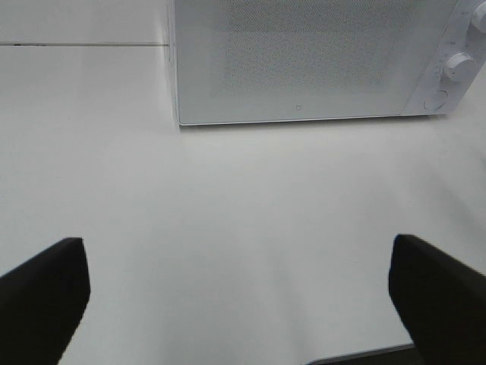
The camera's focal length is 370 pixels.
Question: Lining up with the white microwave located at (254, 61) — what's the left/right and up/down move for the gripper? I need it in millimeters. Number only. Count right and down as positive.
Answer: +20, -30

Question: What is the depth gap between the gripper fingertips and the white microwave located at (254, 61), along the approach direction only? I need it in millimeters. Number only.
Answer: 361

